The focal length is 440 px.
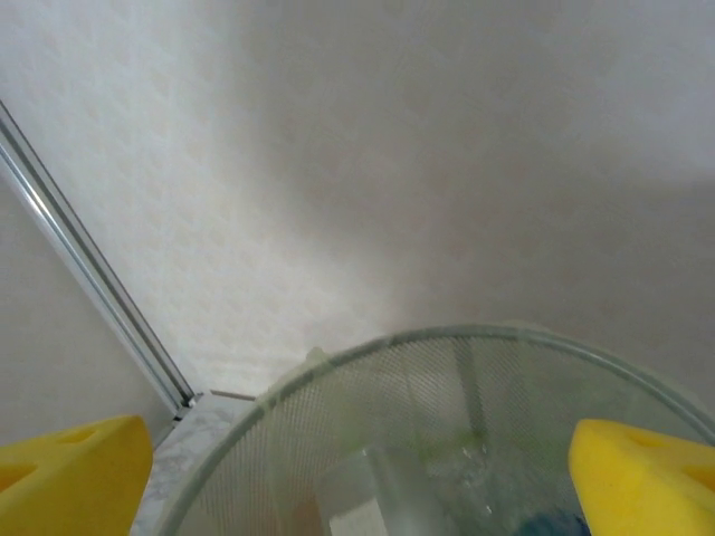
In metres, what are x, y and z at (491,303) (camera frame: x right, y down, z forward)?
(0.131, 0.031, 0.429)

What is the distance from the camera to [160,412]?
0.79 meters

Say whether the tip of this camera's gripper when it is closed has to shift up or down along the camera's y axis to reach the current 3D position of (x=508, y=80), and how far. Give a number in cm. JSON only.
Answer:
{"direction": "up", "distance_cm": 17.1}

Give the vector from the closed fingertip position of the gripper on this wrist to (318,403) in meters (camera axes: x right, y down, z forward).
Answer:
(-0.025, 0.048, 0.187)

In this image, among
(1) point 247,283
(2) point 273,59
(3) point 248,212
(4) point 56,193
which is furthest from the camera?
(4) point 56,193

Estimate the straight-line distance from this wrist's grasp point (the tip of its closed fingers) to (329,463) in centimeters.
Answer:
22.2

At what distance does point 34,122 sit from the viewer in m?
0.55

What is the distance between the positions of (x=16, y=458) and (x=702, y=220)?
395 mm

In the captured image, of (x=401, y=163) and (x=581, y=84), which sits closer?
(x=581, y=84)

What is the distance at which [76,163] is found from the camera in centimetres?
56.5

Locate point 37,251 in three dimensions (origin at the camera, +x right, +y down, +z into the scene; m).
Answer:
(-0.461, -0.029, 0.628)

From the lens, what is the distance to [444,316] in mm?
462

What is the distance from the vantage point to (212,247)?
1.797 feet

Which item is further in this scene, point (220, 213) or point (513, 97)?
point (220, 213)

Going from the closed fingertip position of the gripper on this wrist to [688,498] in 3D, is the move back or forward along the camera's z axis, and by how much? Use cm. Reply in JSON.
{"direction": "back", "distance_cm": 3.1}

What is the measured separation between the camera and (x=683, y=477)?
0.216ft

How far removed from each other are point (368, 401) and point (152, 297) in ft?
1.69

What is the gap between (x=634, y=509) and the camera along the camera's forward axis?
74 mm

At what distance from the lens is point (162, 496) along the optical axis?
60.3 cm

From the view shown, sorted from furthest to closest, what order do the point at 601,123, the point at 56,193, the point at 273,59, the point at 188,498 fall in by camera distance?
the point at 56,193, the point at 273,59, the point at 601,123, the point at 188,498

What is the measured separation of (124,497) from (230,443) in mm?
190

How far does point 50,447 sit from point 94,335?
0.72 m

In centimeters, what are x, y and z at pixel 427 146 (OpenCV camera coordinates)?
(5.7, -10.2, 36.0)

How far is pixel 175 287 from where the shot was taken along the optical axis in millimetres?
637

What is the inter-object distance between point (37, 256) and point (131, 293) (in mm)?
135

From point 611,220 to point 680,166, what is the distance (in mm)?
57

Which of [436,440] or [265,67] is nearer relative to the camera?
[436,440]
